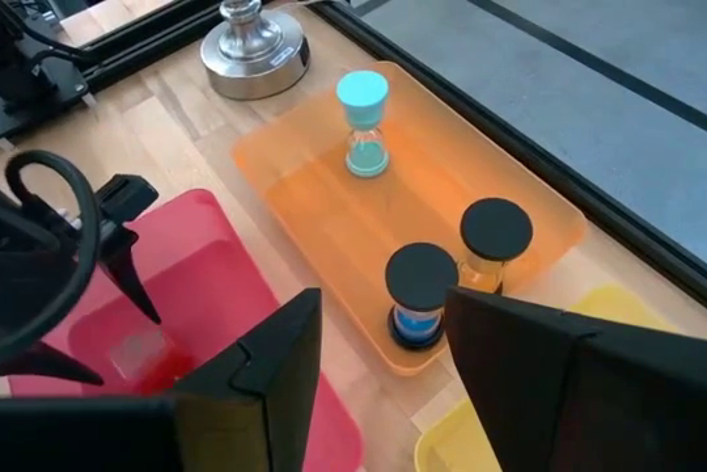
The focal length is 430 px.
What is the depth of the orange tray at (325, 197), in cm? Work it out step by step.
Physical span ≈ 19.7 cm
Edges: (312, 268), (484, 137)
Span in pixels = √((484 - 312)² + (268 - 137)²) = 216 px
Depth = focal length × physical span / span in pixels = 430 × 19.7 / 216 = 39.2 cm
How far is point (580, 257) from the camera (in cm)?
37.2
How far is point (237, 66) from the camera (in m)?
0.488
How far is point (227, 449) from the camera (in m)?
0.046
